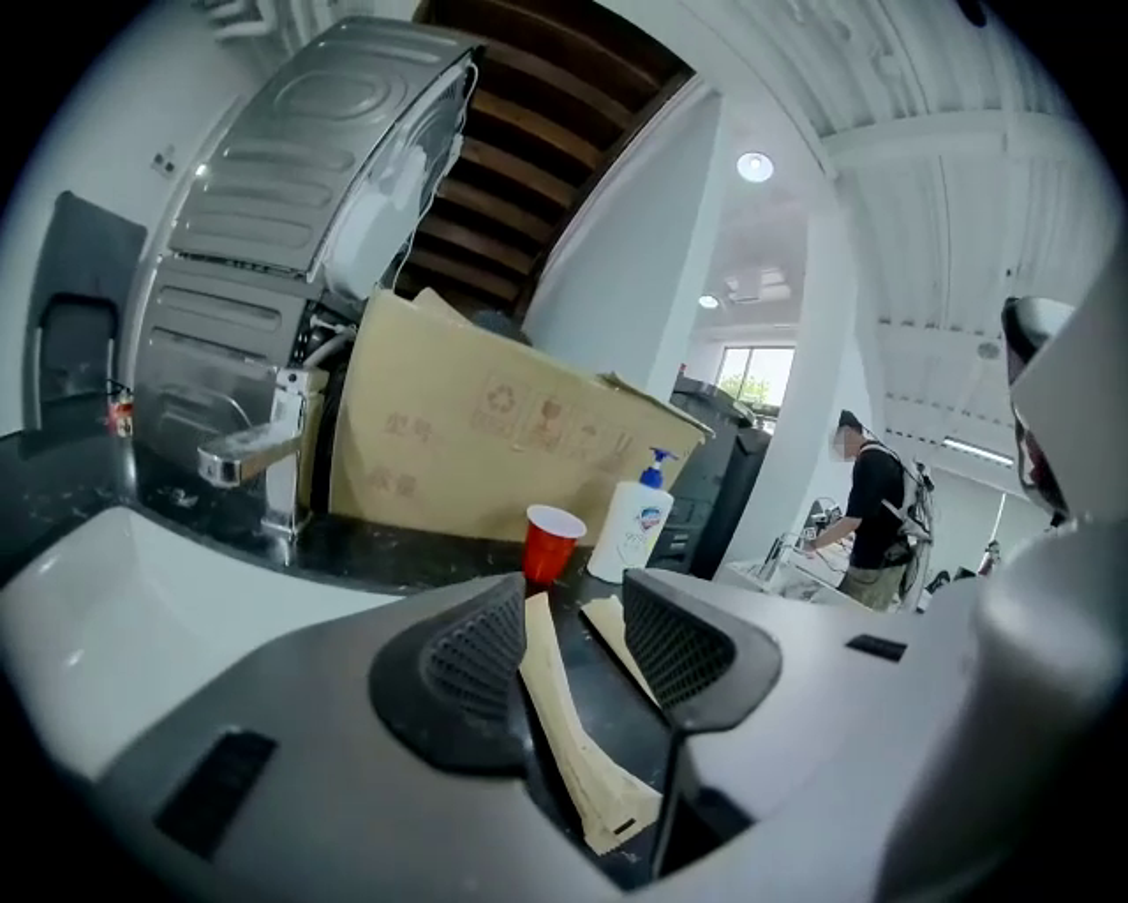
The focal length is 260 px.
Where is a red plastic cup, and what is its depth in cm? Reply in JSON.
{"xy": [554, 535], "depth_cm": 29.2}
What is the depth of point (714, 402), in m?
0.914
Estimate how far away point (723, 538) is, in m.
1.263
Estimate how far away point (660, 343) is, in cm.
65.6
